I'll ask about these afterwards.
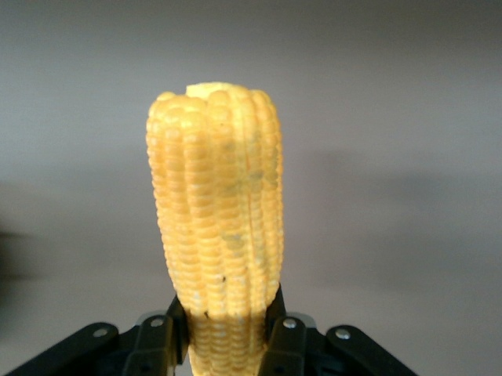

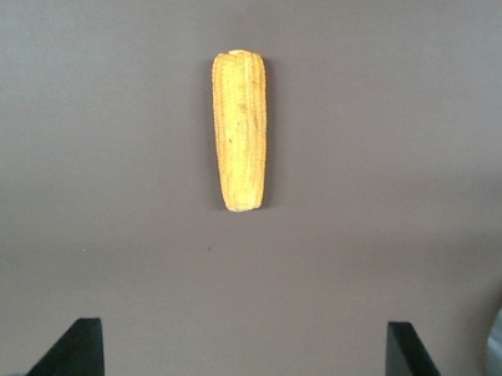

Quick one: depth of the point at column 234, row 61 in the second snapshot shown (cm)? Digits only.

44.5

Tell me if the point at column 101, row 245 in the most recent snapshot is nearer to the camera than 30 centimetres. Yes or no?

no

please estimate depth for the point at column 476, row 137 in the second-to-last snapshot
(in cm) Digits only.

33.3

